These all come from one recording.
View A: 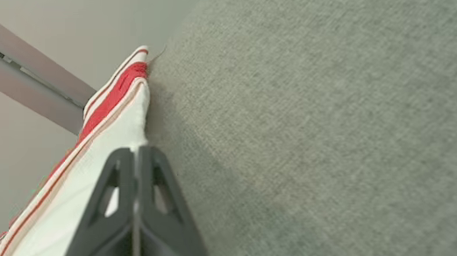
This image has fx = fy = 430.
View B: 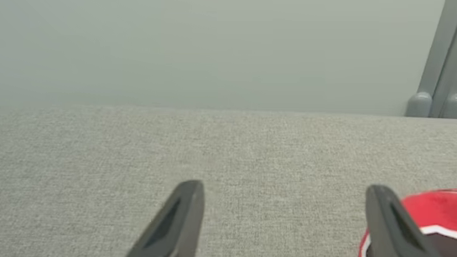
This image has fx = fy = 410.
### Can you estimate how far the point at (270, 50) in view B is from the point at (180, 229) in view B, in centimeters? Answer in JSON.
{"result_cm": 54.4}

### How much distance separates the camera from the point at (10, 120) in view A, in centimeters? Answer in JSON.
{"result_cm": 51.5}

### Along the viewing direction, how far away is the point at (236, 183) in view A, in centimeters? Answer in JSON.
{"result_cm": 16.5}

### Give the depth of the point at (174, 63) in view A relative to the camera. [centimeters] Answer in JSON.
{"result_cm": 25.8}

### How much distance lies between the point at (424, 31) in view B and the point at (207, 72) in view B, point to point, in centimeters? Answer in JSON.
{"result_cm": 32.1}

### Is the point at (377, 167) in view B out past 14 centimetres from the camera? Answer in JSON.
{"result": true}

